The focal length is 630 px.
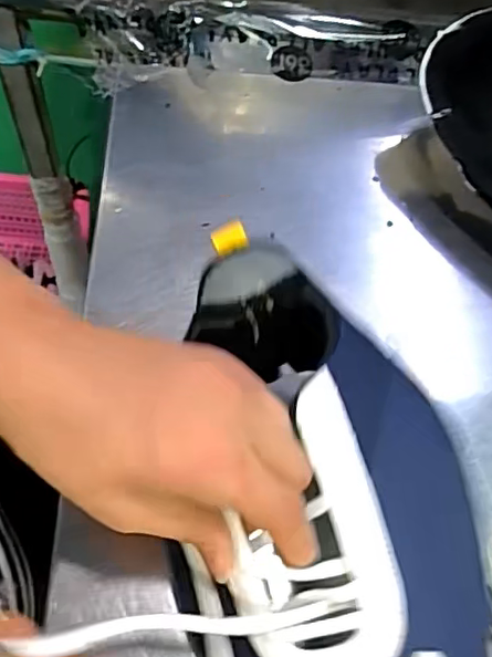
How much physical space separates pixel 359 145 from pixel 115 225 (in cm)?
19.2

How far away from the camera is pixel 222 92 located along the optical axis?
0.482 m

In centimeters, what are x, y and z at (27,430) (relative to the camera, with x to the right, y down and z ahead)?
(-7.6, 3.5, 22.0)

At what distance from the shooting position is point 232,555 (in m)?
0.260

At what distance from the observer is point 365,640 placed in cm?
25.1

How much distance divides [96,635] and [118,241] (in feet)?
0.837

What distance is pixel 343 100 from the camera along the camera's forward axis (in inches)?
19.27

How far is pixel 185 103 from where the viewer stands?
474 mm

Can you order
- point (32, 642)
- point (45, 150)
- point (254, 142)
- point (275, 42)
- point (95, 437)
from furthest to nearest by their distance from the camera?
point (45, 150) > point (275, 42) > point (254, 142) > point (32, 642) > point (95, 437)

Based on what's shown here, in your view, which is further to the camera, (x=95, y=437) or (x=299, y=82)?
(x=299, y=82)

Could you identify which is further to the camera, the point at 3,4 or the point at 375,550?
the point at 3,4

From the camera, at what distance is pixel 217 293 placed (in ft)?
1.004

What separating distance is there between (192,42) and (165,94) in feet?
0.193

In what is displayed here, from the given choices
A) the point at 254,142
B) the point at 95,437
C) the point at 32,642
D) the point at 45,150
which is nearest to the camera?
the point at 95,437

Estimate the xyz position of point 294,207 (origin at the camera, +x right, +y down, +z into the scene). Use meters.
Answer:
(0.034, -0.085, 0.434)

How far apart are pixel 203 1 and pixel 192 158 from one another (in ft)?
0.490

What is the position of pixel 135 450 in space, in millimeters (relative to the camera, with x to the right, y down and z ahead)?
(-38, 41, 216)

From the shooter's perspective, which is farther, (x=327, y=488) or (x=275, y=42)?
(x=275, y=42)

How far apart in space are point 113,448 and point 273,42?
40.4 cm

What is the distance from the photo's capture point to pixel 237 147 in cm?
45.5

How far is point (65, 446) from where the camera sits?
218 millimetres

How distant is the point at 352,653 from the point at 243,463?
93mm

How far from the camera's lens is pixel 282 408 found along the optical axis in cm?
25.2
